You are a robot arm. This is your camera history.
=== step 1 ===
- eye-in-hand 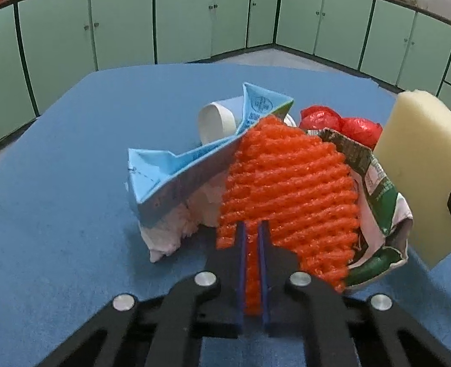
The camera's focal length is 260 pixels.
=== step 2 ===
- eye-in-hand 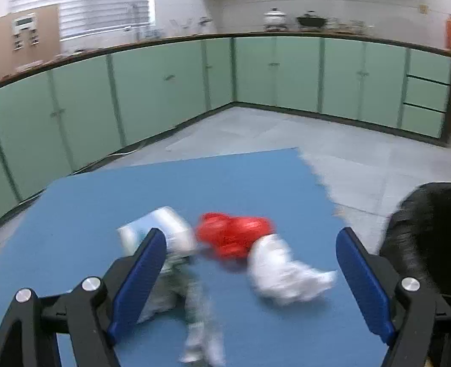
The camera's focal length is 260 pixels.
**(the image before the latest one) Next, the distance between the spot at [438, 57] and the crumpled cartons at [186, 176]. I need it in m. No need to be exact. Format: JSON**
{"result_m": 2.20}

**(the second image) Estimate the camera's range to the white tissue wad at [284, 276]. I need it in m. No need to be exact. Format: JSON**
{"result_m": 0.23}

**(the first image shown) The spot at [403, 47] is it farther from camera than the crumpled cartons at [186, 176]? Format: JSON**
{"result": true}

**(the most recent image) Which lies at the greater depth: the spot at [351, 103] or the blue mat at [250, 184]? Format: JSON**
{"result": "spot at [351, 103]"}

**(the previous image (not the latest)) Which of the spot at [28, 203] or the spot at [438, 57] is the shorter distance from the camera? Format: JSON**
{"result": "spot at [28, 203]"}

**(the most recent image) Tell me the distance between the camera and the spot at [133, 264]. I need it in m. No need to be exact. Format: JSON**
{"result_m": 0.08}

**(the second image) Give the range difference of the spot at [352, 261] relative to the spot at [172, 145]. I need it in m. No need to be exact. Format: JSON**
{"result_m": -1.85}

